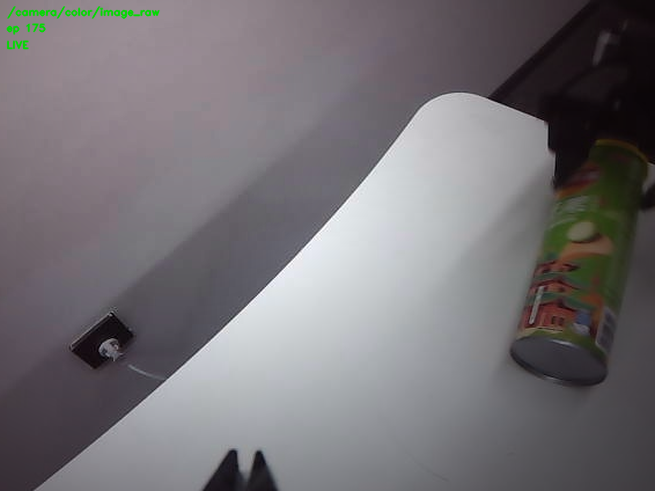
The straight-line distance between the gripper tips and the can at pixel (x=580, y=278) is 15.0 inches.
